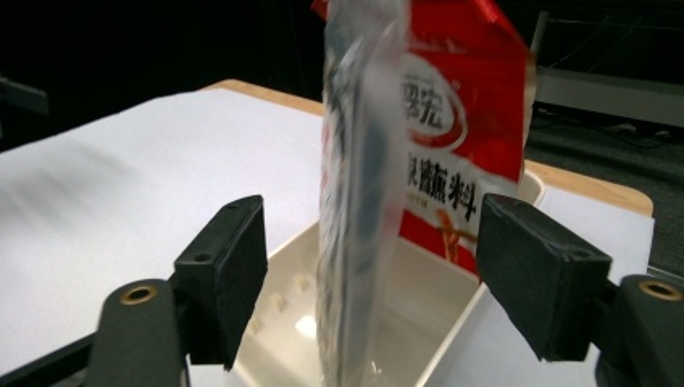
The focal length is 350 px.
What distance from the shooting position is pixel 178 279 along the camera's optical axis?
0.216ft

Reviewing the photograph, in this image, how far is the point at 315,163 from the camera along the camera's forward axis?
1.516 feet

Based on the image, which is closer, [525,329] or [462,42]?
[525,329]

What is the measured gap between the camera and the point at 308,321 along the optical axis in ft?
0.89

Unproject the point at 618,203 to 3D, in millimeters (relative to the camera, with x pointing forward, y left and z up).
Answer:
(395, -315, -12)

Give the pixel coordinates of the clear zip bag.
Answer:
(355,200)

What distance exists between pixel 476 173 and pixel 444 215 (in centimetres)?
4.8

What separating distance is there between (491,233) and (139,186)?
0.46 meters

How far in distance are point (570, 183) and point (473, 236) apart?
0.951ft

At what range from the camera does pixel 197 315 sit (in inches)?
2.63

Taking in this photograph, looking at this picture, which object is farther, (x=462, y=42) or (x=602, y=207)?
(x=602, y=207)

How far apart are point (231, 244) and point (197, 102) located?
0.66 m

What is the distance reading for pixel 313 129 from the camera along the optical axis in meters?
0.54

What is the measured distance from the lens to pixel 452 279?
0.797 feet

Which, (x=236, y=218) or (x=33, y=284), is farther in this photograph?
(x=33, y=284)

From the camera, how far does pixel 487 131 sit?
18.0cm

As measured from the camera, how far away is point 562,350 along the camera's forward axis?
0.228 feet

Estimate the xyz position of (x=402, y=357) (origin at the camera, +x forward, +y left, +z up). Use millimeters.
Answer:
(247, -43, -116)
